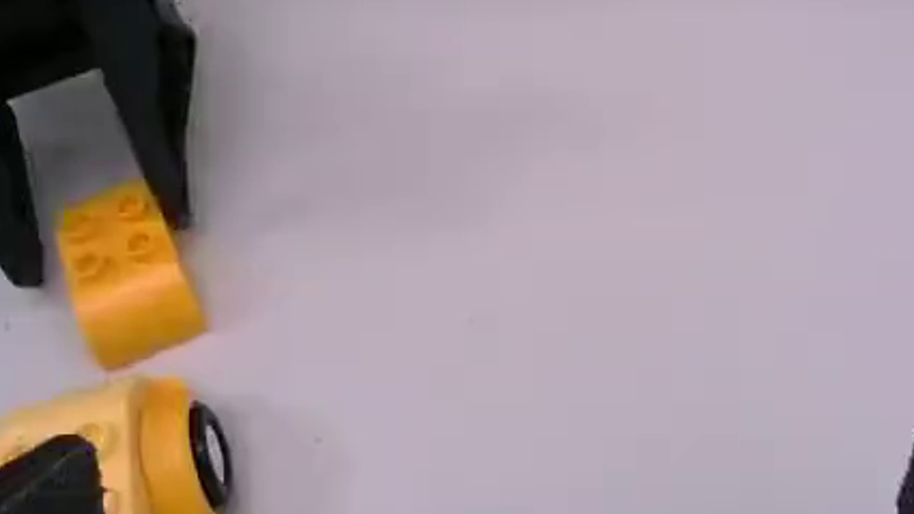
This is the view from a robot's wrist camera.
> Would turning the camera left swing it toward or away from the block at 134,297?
toward
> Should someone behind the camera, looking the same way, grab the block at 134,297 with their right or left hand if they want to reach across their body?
right
